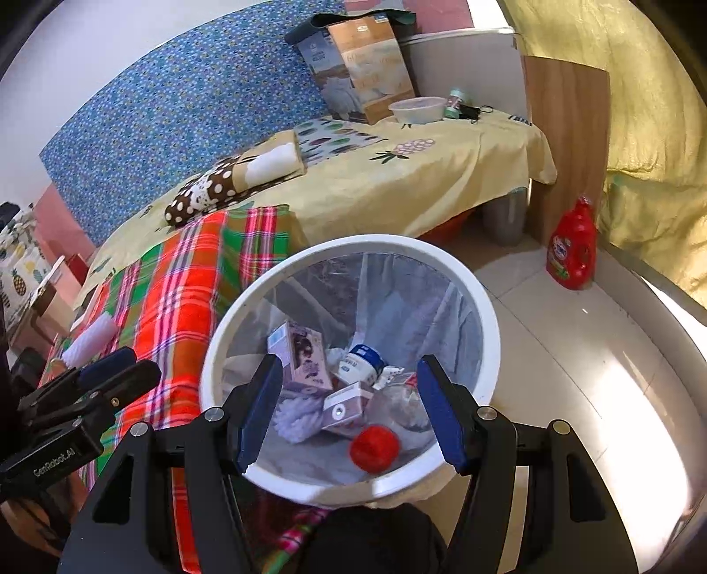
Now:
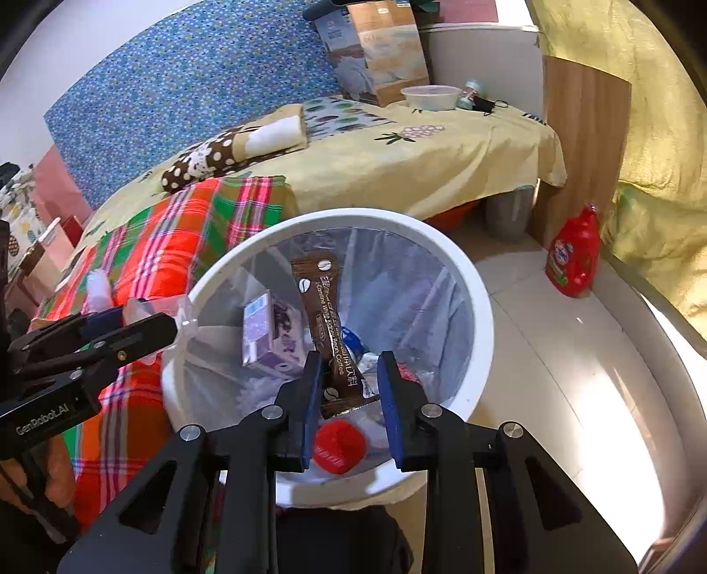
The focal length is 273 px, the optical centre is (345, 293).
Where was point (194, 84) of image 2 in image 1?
[186, 116]
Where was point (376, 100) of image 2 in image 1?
[365, 118]
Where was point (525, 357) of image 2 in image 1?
[535, 354]
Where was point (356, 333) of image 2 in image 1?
[375, 349]
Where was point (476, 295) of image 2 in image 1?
[481, 305]
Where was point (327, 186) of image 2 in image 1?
[330, 210]
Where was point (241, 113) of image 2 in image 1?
[235, 142]
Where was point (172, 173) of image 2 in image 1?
[175, 208]
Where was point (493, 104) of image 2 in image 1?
[478, 110]
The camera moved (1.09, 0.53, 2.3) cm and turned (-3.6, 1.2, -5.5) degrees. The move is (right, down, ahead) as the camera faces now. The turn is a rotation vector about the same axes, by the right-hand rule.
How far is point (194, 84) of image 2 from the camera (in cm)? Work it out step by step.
Match in image 1: (186, 116)
Lens distortion: too large to triangulate
Estimated depth ≈ 89.5 cm
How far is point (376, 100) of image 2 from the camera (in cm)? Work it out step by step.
Match in image 1: (365, 118)
Lens distortion: too large to triangulate
Estimated depth ≈ 92.0 cm
